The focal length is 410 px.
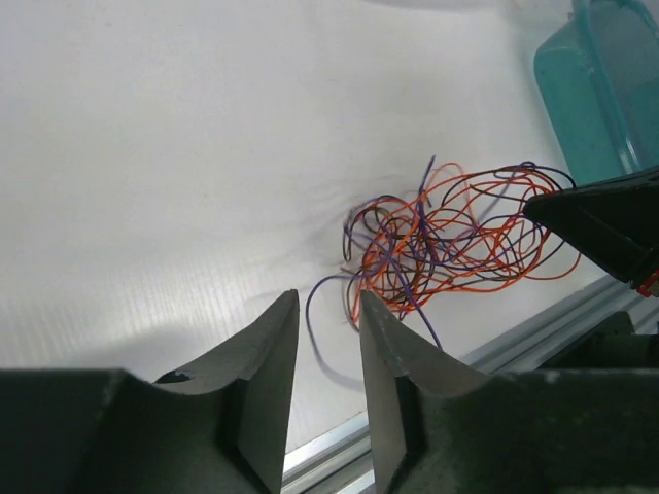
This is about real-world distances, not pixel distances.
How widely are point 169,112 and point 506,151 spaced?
36.2 centimetres

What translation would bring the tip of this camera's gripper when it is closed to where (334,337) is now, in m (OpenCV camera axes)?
(0.011, 0.042, 0.159)

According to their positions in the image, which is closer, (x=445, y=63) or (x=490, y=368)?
(x=490, y=368)

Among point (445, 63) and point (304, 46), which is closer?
point (304, 46)

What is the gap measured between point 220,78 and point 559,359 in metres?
0.430

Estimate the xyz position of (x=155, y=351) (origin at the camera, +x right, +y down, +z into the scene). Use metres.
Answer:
(-0.100, 0.056, 0.246)

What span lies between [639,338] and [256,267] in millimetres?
453

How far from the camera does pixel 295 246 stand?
12.05 inches

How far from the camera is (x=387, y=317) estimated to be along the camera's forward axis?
0.373 feet

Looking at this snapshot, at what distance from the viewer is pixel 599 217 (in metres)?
0.259

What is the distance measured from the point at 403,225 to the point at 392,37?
20.4 cm

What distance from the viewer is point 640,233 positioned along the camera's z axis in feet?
0.802

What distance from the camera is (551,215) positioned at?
0.913 feet

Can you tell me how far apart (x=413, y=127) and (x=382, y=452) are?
0.366 meters

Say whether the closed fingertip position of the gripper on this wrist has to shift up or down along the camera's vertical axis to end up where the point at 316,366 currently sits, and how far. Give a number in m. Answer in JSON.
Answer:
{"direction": "down", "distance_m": 0.062}

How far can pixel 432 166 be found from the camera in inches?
15.53

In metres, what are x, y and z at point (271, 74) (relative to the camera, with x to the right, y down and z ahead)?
(-0.040, -0.151, 0.326)

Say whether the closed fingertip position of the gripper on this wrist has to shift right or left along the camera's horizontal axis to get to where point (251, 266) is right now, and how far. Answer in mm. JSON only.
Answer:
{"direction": "left", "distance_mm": 47}

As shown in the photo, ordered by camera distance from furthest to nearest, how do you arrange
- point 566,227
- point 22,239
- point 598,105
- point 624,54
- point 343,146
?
point 624,54 > point 598,105 > point 343,146 > point 566,227 > point 22,239

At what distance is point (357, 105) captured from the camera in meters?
0.364

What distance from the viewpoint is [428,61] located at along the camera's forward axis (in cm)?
42.7

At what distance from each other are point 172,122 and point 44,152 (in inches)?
3.12

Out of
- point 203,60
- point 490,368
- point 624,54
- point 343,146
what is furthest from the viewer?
point 624,54

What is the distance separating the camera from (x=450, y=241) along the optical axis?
383 mm

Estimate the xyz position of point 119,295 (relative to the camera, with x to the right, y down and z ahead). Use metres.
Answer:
(-0.120, 0.022, 0.242)

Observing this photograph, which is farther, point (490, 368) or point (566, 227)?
point (490, 368)

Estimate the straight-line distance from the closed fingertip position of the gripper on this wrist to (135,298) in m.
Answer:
0.148
